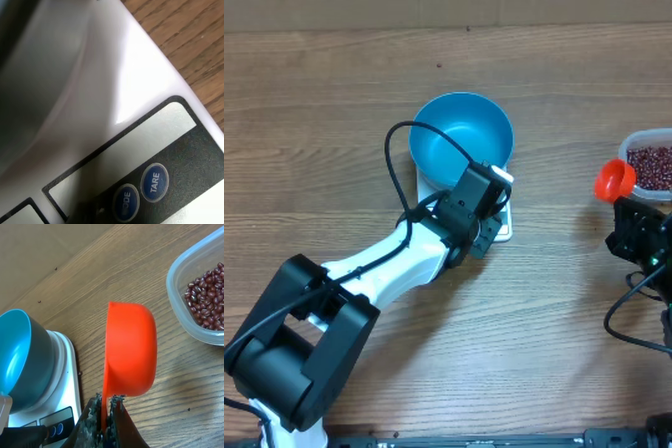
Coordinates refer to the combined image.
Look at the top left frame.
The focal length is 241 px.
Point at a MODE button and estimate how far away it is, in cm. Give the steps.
Pixel: (126, 202)
Edges: (126, 184), (126, 222)
Span in pixels = 222 - 184 = 38 px
Real span: about 1.5 cm
Distance from the camera = focal length * real span / span in pixels = 241 * 1.5 / 38 = 9.5 cm
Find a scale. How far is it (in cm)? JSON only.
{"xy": [154, 129], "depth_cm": 9.6}
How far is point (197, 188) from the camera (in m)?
0.096
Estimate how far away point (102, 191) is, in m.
0.097
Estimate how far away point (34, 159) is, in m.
0.099
